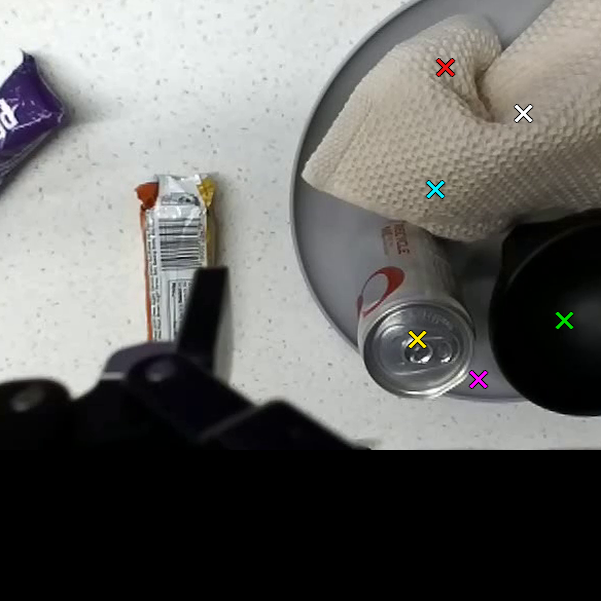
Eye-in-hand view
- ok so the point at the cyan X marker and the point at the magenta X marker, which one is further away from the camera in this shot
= point at the magenta X marker
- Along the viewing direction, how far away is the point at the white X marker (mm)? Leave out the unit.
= 376
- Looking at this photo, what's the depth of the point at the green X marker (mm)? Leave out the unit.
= 455
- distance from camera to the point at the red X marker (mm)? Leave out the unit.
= 390
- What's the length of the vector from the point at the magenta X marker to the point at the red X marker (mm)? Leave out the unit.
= 206
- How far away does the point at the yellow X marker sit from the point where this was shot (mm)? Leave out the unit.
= 373
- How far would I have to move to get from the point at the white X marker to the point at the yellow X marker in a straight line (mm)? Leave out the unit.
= 124
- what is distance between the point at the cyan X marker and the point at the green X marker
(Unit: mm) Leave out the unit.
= 134
